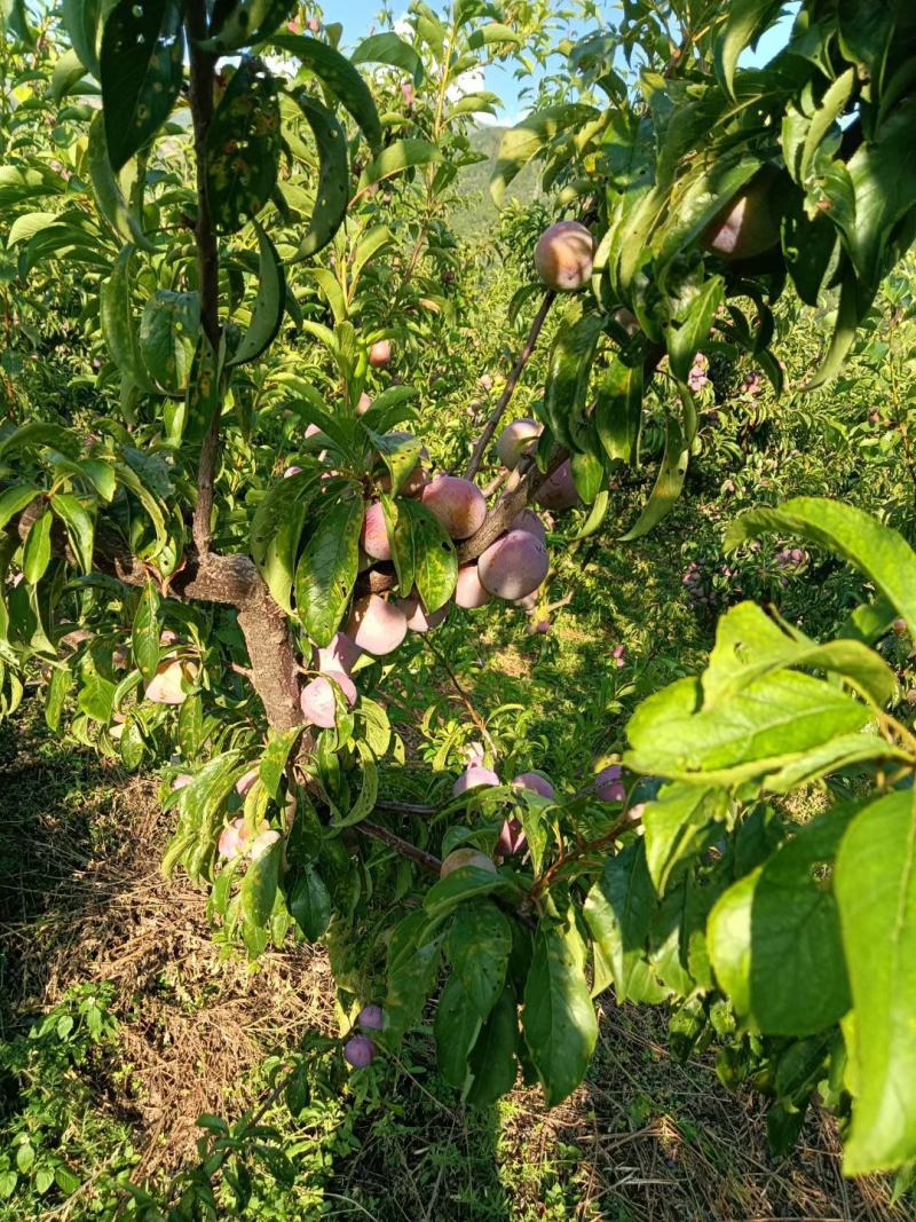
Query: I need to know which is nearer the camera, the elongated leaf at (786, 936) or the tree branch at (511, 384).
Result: The elongated leaf.
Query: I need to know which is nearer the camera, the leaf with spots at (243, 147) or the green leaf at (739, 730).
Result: The green leaf.
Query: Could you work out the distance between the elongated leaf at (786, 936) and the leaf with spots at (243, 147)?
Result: 40.4 cm.
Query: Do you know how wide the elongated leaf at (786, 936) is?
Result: 4.3 cm.
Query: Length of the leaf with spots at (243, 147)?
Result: 8.2 cm.
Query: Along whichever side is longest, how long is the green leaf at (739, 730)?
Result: 8.1 cm.
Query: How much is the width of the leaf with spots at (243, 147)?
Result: 3.4 cm.
